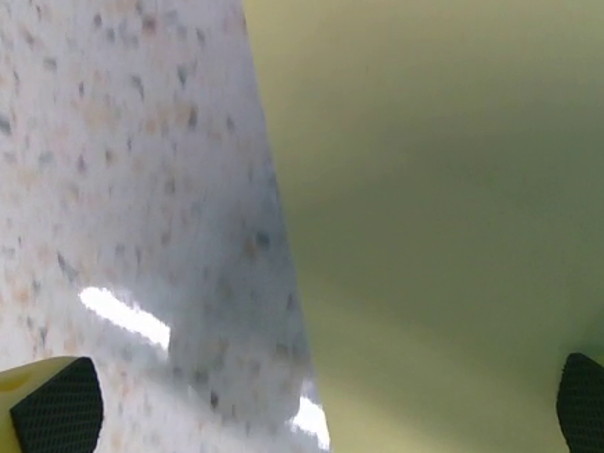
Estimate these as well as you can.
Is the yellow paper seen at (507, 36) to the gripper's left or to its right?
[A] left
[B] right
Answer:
B
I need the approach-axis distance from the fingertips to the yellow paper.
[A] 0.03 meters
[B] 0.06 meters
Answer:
A
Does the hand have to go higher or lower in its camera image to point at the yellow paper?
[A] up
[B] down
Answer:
A
